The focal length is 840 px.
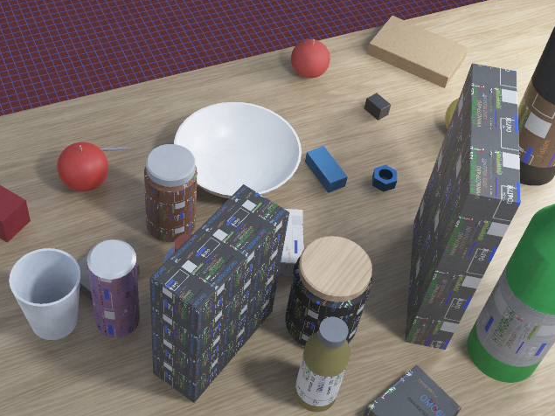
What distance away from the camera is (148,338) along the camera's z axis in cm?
100.0

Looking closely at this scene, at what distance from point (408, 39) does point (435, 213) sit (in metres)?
0.470

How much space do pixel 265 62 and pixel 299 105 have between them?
106 millimetres

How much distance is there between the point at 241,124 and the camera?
1.206m

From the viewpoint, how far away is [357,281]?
3.043 feet

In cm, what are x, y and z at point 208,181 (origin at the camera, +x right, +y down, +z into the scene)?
(-9.5, -3.7, 115.5)

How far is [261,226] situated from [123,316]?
8.35 inches

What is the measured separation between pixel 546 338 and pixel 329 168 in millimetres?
385

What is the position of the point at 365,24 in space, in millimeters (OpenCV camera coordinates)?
(299, -620, 2835)

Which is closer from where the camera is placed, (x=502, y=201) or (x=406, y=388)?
(x=502, y=201)

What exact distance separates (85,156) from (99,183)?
4.2 cm

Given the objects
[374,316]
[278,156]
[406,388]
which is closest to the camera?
[406,388]

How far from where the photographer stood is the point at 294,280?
0.950 meters

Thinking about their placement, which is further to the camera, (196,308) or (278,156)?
(278,156)

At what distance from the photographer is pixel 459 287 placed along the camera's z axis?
92.7cm

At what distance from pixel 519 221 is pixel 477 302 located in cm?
16.0

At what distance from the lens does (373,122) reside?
4.155ft

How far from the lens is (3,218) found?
1035mm

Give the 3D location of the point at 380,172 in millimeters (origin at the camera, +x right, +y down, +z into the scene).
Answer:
(146, -50, 1190)

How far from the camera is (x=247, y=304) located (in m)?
0.931

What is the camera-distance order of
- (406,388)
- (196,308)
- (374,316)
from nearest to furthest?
(196,308)
(406,388)
(374,316)

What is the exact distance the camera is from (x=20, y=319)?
0.999 metres
